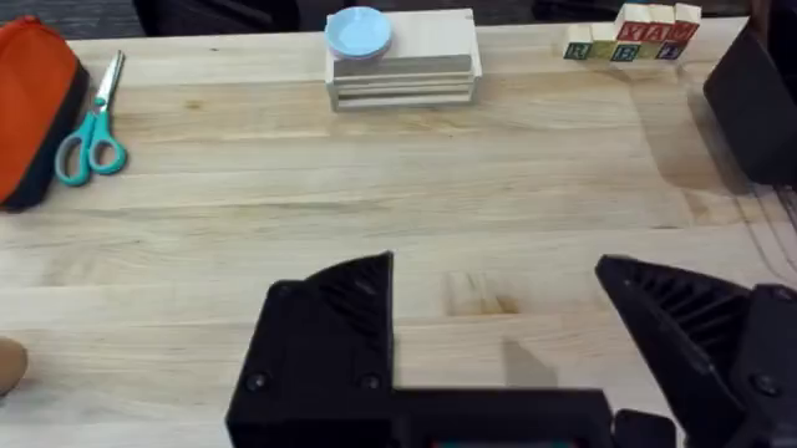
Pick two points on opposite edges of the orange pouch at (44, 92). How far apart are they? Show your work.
Physical span ≈ 21.3 cm
Endpoints: (44, 26), (44, 196)
Span in pixels = 196 − 26 = 170 px
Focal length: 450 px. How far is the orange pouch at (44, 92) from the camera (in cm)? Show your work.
Distance = focal length × physical span / span in pixels = 450 × 21.3 / 170 = 56.4 cm
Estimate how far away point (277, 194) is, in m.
0.53
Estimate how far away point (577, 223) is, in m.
0.51
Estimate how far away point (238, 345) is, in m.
0.46
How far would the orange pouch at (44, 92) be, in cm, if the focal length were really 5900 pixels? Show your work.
Distance = focal length × physical span / span in pixels = 5900 × 21.3 / 170 = 739.2 cm
